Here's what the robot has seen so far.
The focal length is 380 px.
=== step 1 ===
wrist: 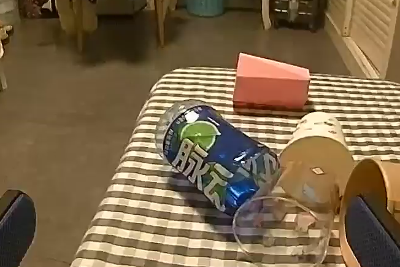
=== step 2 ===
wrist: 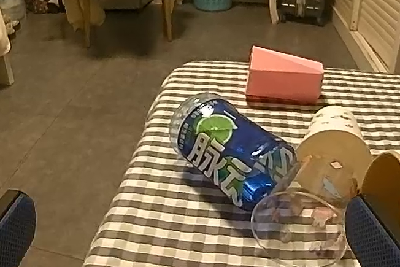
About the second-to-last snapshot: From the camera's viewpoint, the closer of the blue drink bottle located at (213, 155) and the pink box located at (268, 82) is the blue drink bottle.
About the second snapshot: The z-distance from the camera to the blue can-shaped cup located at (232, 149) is 29.0 cm.
